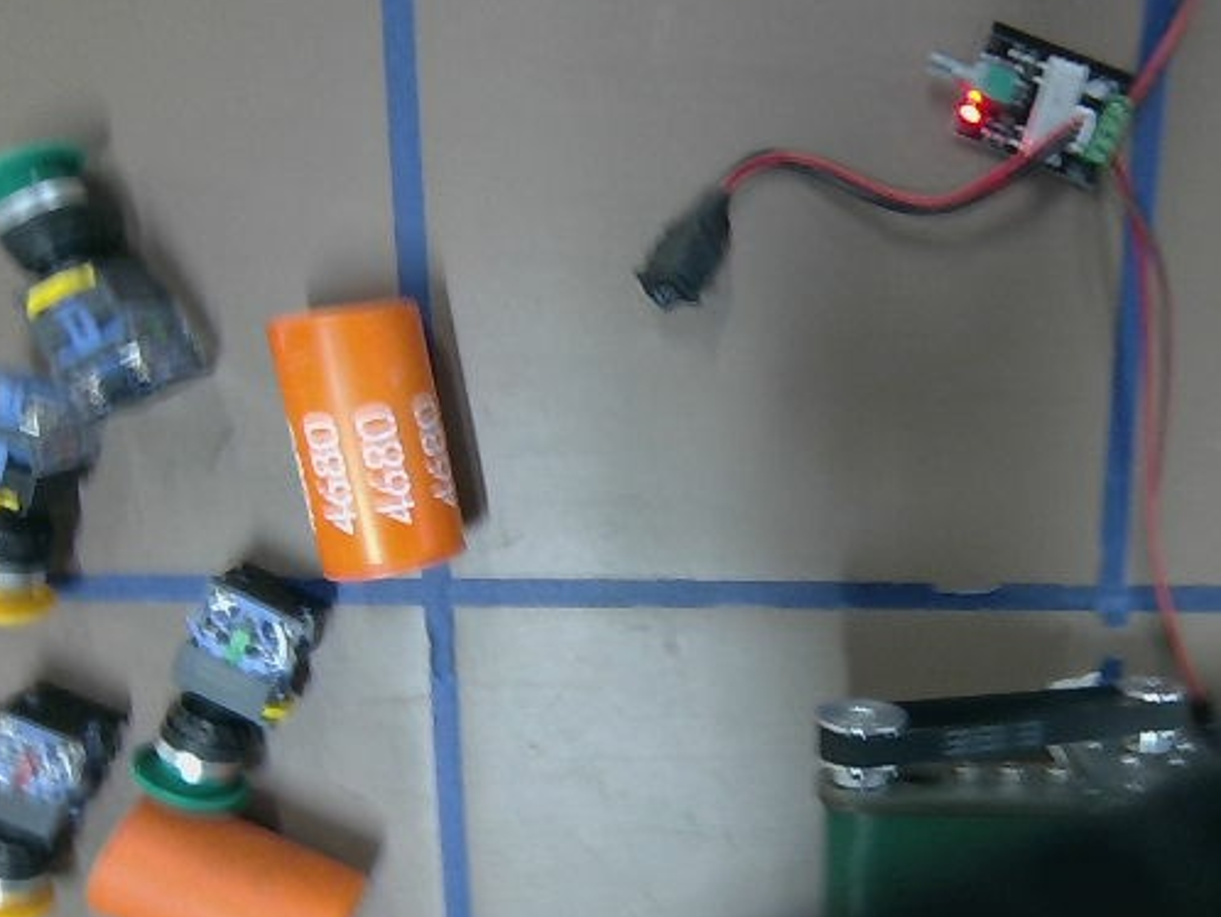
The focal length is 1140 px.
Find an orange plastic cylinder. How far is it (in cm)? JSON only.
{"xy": [354, 373], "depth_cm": 34.9}
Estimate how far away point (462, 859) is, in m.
0.43
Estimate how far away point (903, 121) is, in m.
0.37
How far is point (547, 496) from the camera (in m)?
0.40
